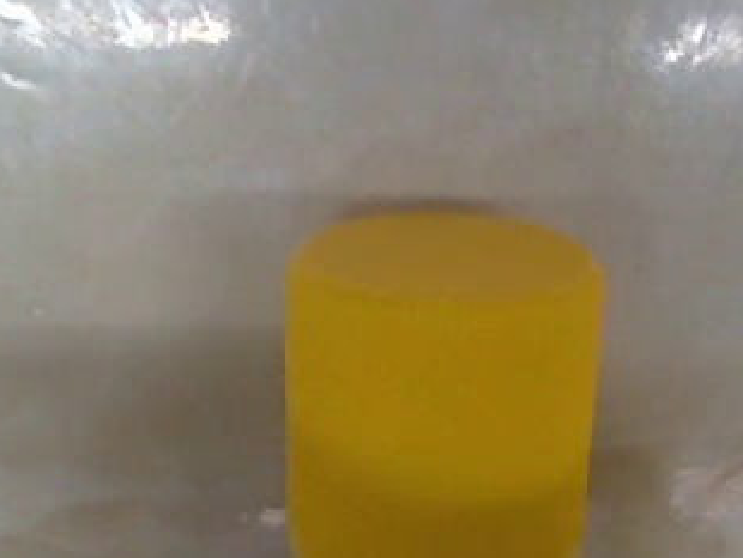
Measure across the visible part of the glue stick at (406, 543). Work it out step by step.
True span ≈ 2.4 cm
Opposite edges: (291, 543), (581, 543)
Span in the image = 581 − 291 = 290 px
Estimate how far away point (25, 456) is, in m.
0.09
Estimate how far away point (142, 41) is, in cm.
8.0
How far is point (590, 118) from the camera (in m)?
0.08
